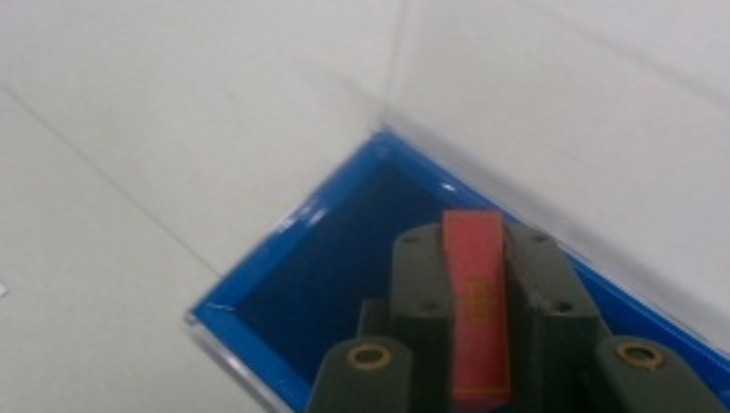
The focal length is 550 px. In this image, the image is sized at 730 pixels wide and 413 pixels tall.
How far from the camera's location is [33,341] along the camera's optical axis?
17.8 cm

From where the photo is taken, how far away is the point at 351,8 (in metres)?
0.237

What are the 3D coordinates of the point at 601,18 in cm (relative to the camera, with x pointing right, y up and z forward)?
(9.7, 7.7, 21.9)

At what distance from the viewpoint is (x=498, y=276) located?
0.096 meters

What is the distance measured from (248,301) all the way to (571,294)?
0.104 m

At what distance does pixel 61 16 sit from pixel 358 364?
248mm

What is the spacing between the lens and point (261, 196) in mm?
195

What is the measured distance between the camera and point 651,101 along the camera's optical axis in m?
0.195

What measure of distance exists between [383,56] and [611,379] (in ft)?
0.590

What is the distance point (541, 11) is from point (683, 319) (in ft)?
0.449

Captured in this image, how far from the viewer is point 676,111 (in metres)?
0.192

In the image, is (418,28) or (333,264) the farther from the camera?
(418,28)

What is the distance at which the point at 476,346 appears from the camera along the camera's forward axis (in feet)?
0.292

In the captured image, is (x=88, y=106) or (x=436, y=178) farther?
(x=88, y=106)

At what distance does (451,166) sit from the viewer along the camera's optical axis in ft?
0.631

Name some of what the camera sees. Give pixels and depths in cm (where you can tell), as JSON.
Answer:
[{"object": "red strip", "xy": [476, 316], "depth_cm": 9.2}, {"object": "clear lid", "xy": [666, 128]}, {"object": "blue tray", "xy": [301, 284], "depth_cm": 16.0}]

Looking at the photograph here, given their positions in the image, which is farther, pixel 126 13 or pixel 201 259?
pixel 126 13

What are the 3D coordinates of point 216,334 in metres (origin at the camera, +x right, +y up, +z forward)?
(-0.041, -0.036, 0.155)
